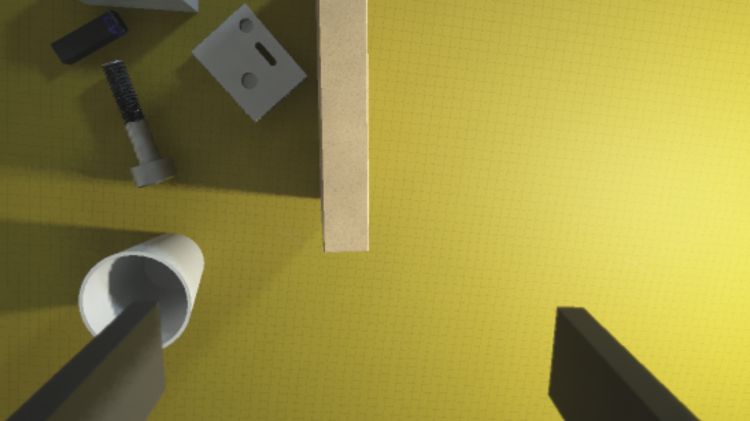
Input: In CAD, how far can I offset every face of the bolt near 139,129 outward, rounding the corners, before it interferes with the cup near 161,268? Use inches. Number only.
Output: 2
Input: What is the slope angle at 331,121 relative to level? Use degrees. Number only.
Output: 0
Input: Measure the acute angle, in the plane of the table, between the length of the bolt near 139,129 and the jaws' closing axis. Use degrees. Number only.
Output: 73
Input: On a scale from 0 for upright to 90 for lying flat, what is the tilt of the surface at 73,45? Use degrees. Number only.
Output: 89
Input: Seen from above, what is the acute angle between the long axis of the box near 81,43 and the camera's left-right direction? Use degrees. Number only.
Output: 29
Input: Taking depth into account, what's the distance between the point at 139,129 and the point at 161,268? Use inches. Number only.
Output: 6
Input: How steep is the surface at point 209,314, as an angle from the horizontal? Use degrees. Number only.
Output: 0
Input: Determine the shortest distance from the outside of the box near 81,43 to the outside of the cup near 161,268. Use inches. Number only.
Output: 7
